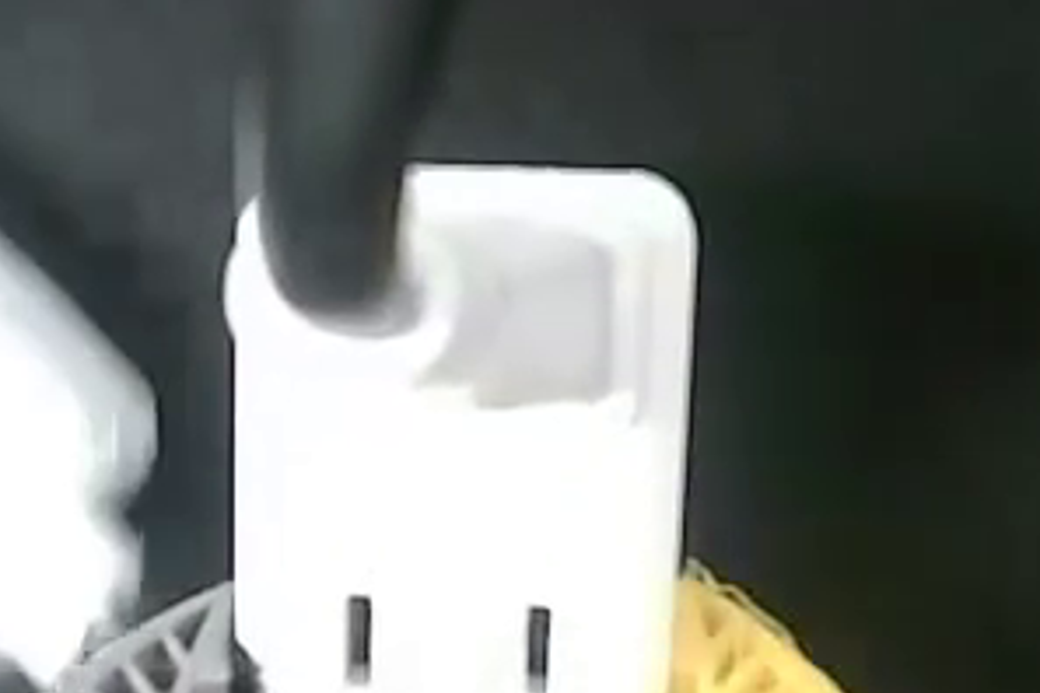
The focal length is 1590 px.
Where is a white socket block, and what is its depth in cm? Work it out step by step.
Location: (456, 474)
Endpoints: (236, 558), (677, 558)
Apparent size = 677 - 236 = 441 px
True size ≈ 3.0 cm
Depth = focal length * true size / apparent size = 1590 * 3.0 / 441 = 10.8 cm
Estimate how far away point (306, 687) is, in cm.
11.2
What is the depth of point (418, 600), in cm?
10.9
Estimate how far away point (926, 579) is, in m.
0.12
